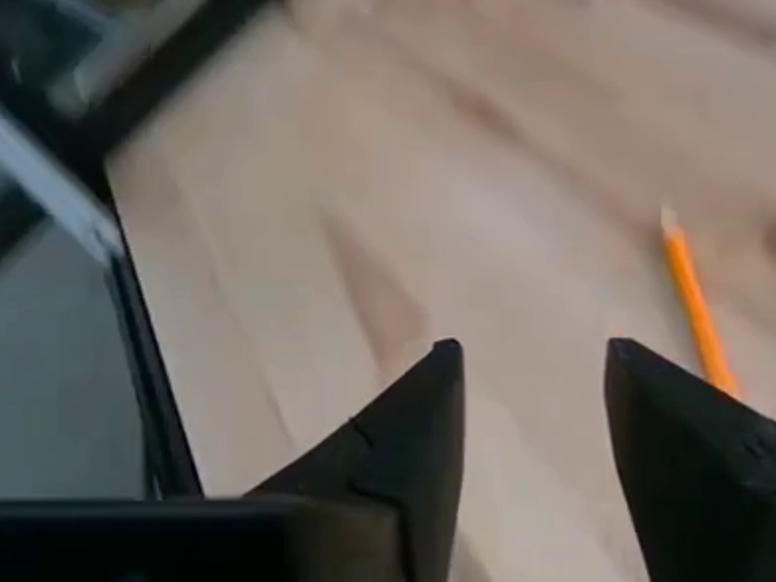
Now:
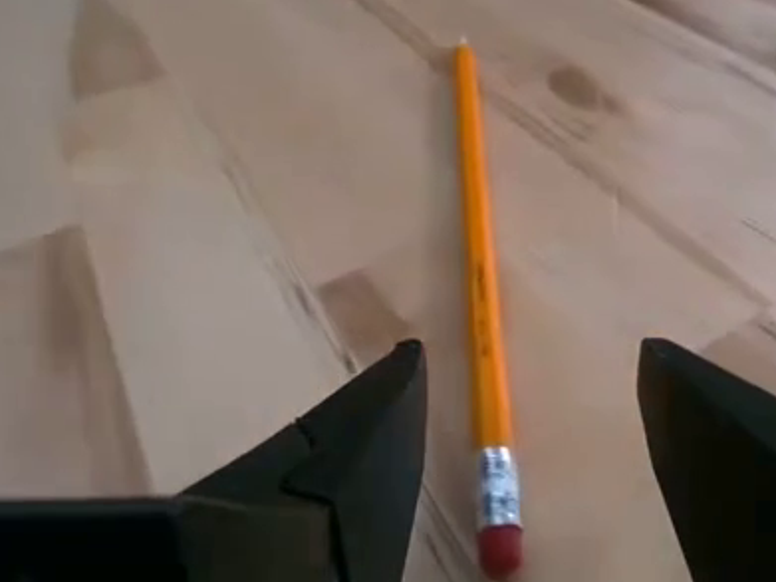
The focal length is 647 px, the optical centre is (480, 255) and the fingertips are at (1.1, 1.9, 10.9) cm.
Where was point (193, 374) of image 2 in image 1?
out of view
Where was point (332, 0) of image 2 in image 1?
[517, 170]
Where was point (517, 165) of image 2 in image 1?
[762, 379]
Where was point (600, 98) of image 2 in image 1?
out of view
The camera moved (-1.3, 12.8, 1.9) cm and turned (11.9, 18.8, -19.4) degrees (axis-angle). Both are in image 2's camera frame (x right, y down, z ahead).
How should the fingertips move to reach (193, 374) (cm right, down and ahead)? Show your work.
Match in image 1: out of view, so can't triangulate
Depth ≈ 13.9 cm
Right of the camera = (x - centre x) × depth / focal length = (193 - 480) × 13.9 / 647 = -6.2 cm
Down from the camera = (y - centre y) × depth / focal length = (374 - 255) × 13.9 / 647 = 2.6 cm
Offset = (right, down, depth) - fingertips = (-6.2, 2.6, 13.9) - (1.1, 1.9, 10.9) = (-7.3, 0.7, 3.0) cm
Between the fingers? no
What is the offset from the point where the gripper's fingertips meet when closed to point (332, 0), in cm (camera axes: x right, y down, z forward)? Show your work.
Match in image 1: (517, 170)
Lens distortion: small
Without the rotation = (517, 170) rotated by (-11.9, -18.8, 19.4) degrees = (308, 284)
Shift in y = 284 - 0 = 284 px
Pixels from centre = 284 - 255 = 29 px
Depth = (focal length × move down - pixels from centre × move ahead) / shift = (647 × 12.8 - 29 × 1.9) / 284 = (8281.6 - 55.1) / 284 = 8226.5 / 284 = 29.0 cm
Right of the camera = (x - centre x) × depth / focal length = (332 - 480) × 29.0 / 647 = -6.6 cm
Down from the camera = (y - centre y) × depth / focal length = (0 - 255) × 29.0 / 647 = -11.4 cm
Offset = (right, down, depth) - fingertips = (-6.6, -11.4, 29.0) - (1.1, 1.9, 10.9) = (-7.7, -13.3, 18.1) cm
Between the fingers? no
